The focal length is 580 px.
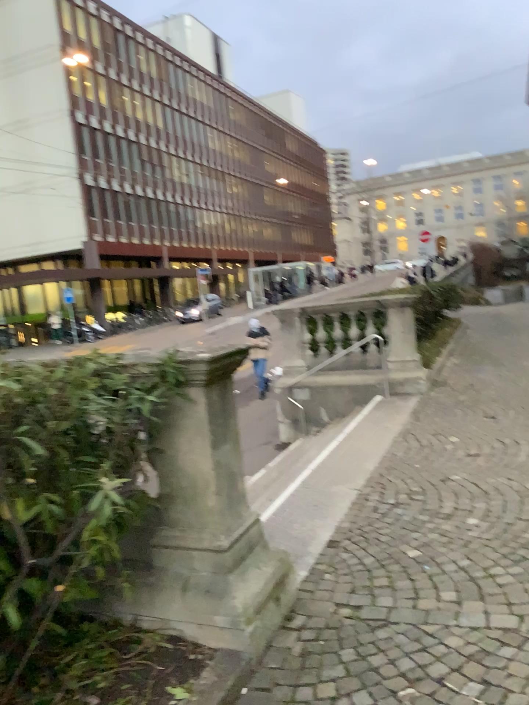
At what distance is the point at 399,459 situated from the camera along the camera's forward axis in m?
4.98

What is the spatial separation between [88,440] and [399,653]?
1.69 metres

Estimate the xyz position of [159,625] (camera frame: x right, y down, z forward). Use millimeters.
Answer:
(-495, 1342, 2791)

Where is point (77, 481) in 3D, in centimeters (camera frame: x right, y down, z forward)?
(-73, 54, 229)

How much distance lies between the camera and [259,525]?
11.0 ft

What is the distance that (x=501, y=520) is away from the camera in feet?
12.9

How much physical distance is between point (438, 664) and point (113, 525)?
1.53 metres

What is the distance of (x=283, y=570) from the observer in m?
3.23

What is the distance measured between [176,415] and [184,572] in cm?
76

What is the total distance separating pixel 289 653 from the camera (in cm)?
272

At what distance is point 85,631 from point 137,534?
501mm

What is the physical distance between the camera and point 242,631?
279 centimetres

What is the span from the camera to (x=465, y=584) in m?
3.17

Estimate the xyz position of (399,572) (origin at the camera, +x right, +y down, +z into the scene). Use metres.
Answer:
(0.78, 1.31, 3.35)

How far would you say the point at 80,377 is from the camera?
2.61m

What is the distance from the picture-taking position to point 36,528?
256 cm

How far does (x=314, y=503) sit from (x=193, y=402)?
2.02 m
